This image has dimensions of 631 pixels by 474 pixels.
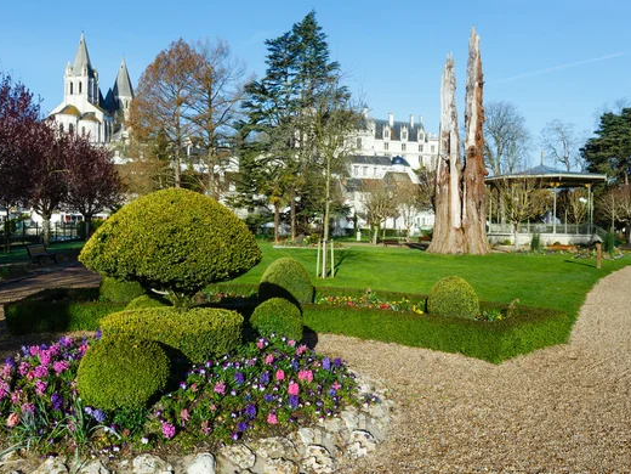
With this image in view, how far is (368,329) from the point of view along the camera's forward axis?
9.24 m

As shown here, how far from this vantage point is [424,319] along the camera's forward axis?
8.67 m

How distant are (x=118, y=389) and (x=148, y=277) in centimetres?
165

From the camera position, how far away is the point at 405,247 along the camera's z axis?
3287 centimetres

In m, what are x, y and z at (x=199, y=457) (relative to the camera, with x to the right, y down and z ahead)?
(-0.97, 1.84, 4.33)

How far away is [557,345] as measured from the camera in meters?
9.12

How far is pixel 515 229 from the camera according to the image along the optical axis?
33.5 m

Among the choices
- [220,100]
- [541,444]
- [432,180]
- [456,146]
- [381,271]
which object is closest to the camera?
[541,444]

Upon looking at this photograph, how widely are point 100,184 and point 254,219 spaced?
36.5 ft

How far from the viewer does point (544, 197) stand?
42.3 meters

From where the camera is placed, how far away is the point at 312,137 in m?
20.9

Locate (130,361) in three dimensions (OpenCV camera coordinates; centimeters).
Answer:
(-166, 111, 463)

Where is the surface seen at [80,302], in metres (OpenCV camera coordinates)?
(-4.53, 1.25, 9.96)

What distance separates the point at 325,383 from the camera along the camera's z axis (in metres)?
5.89

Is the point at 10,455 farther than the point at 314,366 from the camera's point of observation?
No

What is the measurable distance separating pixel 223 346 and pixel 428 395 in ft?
8.51

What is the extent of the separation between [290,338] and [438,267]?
13207 mm

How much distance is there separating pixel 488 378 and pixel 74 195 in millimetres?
30915

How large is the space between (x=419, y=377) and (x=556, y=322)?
3.53 metres

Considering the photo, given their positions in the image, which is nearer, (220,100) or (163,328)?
(163,328)

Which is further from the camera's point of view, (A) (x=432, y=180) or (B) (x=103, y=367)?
(A) (x=432, y=180)

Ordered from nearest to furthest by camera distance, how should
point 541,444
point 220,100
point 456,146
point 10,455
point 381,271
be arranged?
point 10,455, point 541,444, point 381,271, point 456,146, point 220,100

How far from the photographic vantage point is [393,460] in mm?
4706
